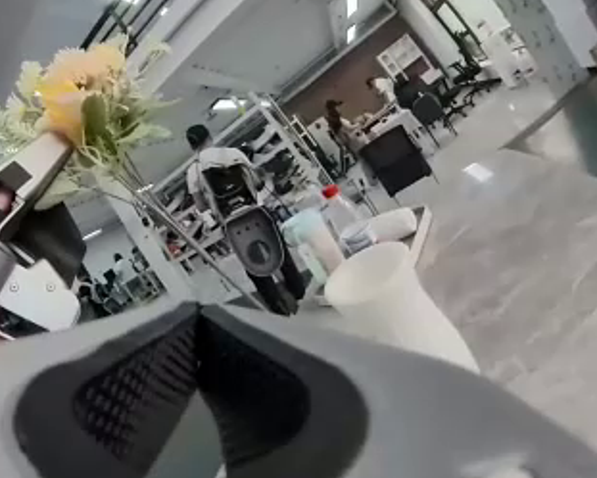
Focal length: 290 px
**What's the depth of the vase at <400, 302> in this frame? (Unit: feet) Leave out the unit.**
0.9

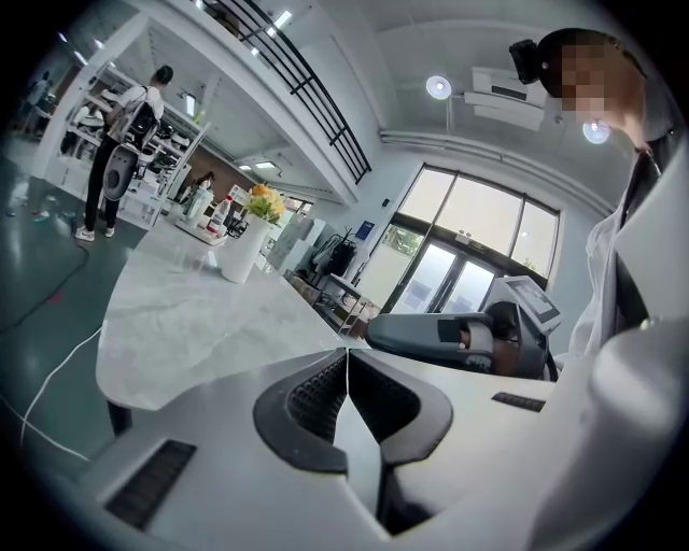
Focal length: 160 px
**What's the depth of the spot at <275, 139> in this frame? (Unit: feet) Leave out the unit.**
10.1

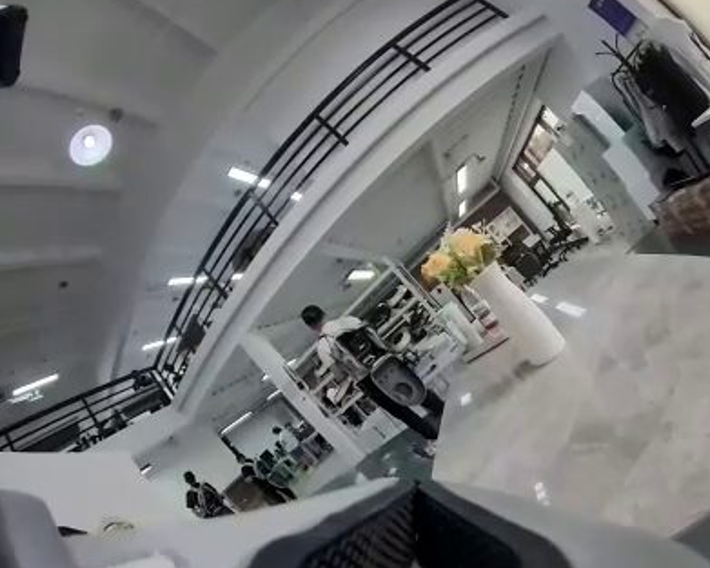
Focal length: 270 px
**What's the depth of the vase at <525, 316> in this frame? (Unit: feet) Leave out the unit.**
1.7

